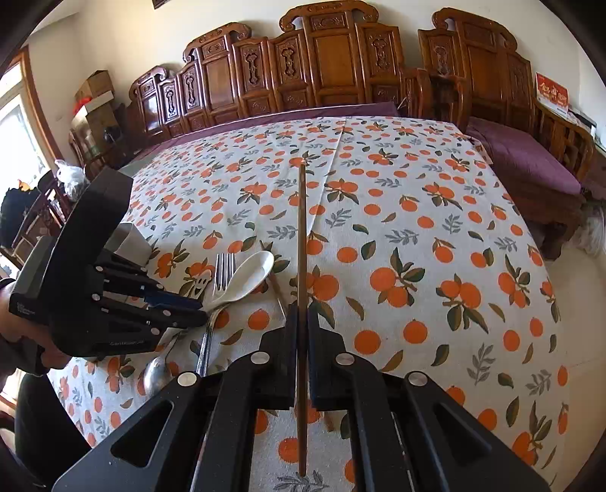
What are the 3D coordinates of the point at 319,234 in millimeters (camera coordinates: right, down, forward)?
(19, -23, 259)

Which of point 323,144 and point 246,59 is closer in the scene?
point 323,144

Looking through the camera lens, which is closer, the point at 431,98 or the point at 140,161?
the point at 431,98

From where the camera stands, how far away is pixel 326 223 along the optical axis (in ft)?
0.885

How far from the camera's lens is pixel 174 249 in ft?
0.969

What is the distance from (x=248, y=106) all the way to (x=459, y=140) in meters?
1.185

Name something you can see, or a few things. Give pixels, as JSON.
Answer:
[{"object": "brown chopstick", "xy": [301, 242]}]

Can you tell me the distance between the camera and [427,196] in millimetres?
272

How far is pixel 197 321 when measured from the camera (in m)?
0.197

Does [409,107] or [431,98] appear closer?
[431,98]

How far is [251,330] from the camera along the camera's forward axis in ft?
0.646

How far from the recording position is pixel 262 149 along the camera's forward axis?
1.514 feet

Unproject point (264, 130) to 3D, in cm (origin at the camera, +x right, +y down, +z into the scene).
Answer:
(-9.9, -33.4, 55.8)

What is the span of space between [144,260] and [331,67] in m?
1.202

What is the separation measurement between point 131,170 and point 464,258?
1047 millimetres

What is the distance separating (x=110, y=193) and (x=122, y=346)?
0.318 ft

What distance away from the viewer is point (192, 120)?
1.275 meters

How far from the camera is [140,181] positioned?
56.0 centimetres
